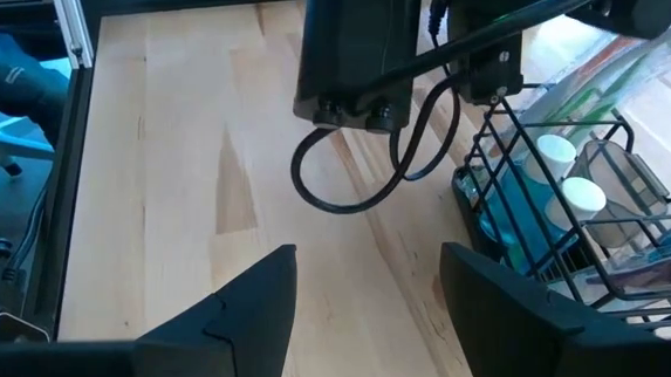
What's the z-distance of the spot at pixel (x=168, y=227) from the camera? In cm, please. The camera is 28.5 cm from the spot at pixel (x=168, y=227).
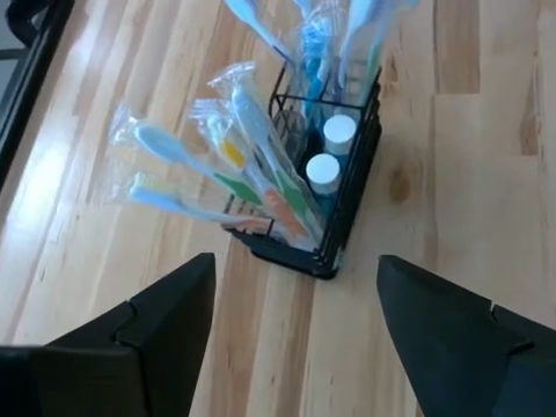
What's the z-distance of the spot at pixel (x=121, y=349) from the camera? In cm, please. The camera is 5.6 cm from the spot at pixel (x=121, y=349).
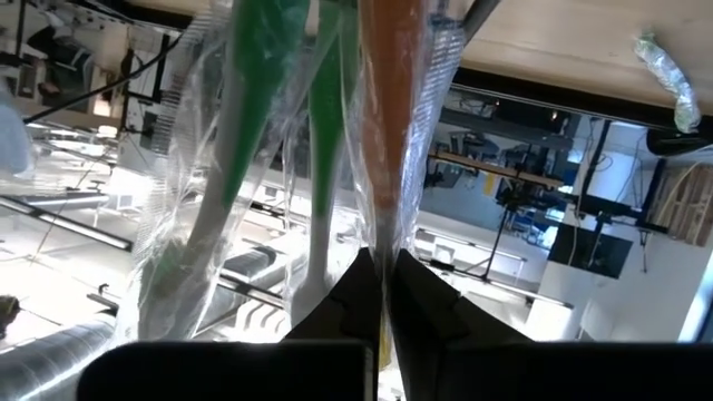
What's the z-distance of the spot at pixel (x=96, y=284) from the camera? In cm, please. The camera is 344.5 cm from the spot at pixel (x=96, y=284).
